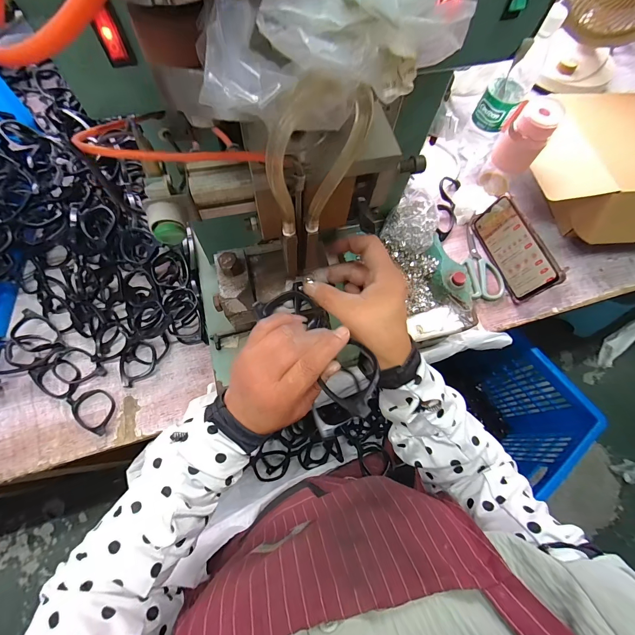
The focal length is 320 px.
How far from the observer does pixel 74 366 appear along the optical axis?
1.473ft

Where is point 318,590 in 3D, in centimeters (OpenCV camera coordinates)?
(0.1, 19.1, 22.4)

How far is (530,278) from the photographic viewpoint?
0.501 m

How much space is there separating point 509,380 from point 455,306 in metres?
0.735

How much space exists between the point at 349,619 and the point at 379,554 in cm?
4.9

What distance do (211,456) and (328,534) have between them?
0.119 metres

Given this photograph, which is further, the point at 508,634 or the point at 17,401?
the point at 17,401

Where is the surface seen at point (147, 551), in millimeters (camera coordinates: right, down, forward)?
(-135, 186, 254)

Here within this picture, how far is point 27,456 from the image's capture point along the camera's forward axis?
0.409 meters

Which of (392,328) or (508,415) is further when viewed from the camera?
(508,415)

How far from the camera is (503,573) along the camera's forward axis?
8.49 inches

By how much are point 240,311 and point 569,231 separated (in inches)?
23.68

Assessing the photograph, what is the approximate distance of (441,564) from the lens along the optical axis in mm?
228

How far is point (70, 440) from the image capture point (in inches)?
16.45

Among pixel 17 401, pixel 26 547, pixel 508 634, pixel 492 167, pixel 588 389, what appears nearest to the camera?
pixel 508 634

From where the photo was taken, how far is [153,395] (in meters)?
0.442

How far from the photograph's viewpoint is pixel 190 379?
0.453 metres

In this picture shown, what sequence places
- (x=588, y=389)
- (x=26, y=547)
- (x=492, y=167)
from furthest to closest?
1. (x=588, y=389)
2. (x=26, y=547)
3. (x=492, y=167)

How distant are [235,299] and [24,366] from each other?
35.8 cm

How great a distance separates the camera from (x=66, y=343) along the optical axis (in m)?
0.454

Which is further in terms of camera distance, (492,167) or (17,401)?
(492,167)

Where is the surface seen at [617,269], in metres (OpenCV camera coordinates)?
(0.532, -0.085, 0.567)

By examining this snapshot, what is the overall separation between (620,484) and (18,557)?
198.4cm
